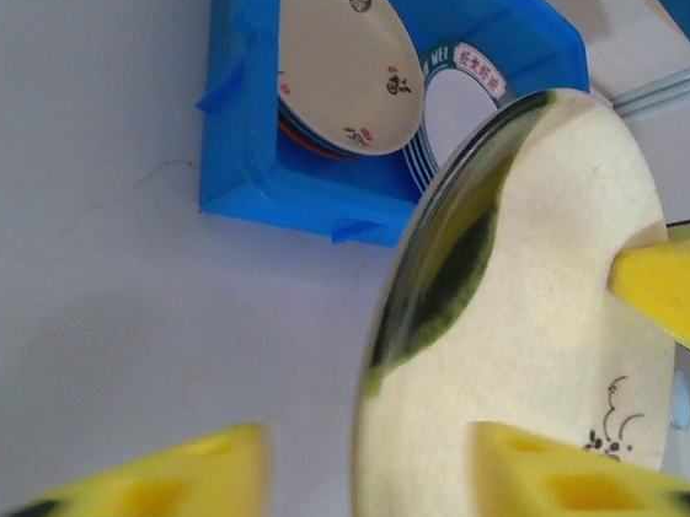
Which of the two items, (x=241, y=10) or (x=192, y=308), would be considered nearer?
(x=241, y=10)

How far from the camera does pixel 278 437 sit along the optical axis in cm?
30.3

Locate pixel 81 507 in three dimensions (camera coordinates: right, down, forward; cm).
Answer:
(-3.4, 3.2, 6.3)

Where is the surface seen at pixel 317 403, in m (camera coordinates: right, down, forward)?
(-0.018, 0.098, 0.326)

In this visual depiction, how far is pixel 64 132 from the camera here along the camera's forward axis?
0.255 metres

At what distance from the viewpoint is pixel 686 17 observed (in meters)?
0.608

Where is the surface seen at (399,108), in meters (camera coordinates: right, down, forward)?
(0.041, -0.113, 0.367)

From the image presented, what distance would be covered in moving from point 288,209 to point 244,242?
0.155 ft

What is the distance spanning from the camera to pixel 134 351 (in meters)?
0.258

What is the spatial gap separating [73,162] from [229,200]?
0.081 m

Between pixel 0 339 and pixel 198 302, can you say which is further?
pixel 198 302

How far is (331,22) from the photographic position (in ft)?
1.139

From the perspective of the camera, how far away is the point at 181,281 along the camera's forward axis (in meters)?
0.281

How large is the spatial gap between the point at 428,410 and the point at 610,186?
92 mm

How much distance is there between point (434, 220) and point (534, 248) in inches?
2.18

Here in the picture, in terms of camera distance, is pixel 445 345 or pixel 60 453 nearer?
pixel 445 345

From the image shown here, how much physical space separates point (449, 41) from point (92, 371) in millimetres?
375

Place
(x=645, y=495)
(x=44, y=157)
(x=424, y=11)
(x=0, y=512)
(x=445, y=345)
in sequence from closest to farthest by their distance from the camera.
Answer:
(x=645, y=495) < (x=445, y=345) < (x=0, y=512) < (x=44, y=157) < (x=424, y=11)

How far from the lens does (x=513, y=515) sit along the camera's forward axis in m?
0.062

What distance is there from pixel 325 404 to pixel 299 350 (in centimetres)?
4.2

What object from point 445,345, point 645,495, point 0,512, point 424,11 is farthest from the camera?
point 424,11

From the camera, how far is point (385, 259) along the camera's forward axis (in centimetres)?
38.8

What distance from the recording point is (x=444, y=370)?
11.0 centimetres
